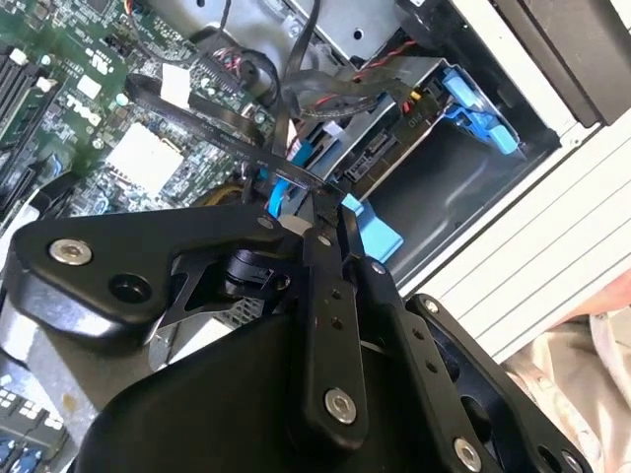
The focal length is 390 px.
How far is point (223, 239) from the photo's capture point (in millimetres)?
94

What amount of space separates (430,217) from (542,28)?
4.29 inches

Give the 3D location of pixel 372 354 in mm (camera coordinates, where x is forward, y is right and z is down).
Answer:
(90, 13, 27)

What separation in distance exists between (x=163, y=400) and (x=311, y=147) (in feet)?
0.685

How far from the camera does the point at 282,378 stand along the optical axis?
0.074 meters

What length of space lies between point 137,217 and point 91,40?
258 millimetres

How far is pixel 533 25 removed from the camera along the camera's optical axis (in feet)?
0.503

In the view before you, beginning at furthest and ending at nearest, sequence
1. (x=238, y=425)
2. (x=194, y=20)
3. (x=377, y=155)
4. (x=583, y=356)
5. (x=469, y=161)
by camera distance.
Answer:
(x=583, y=356) → (x=194, y=20) → (x=469, y=161) → (x=377, y=155) → (x=238, y=425)

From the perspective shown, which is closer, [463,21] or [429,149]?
[463,21]

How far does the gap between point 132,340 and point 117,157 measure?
274 millimetres

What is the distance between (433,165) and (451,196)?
0.148 ft

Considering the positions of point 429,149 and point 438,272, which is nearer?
point 438,272

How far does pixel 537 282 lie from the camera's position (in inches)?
16.54

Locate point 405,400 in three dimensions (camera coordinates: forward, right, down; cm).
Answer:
(7.7, 1.8, 3.3)

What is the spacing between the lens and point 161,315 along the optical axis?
6.9cm

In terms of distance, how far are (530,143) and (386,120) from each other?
0.235 feet

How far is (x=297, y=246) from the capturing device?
115mm

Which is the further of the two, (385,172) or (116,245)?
(385,172)

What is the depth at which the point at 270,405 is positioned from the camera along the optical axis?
2.65 inches

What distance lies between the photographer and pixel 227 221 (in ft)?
0.333

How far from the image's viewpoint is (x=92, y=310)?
63 millimetres

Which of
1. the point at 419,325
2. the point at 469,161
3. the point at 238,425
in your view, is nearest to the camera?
the point at 238,425

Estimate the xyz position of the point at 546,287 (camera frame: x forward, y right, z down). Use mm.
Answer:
(424, 254, 56)
